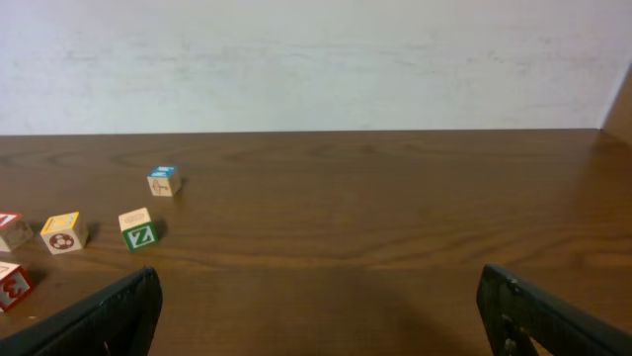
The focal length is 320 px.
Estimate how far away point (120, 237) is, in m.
0.37
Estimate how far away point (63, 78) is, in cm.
56.0
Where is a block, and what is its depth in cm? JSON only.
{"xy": [64, 231], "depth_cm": 33.5}
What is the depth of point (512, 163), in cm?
49.6
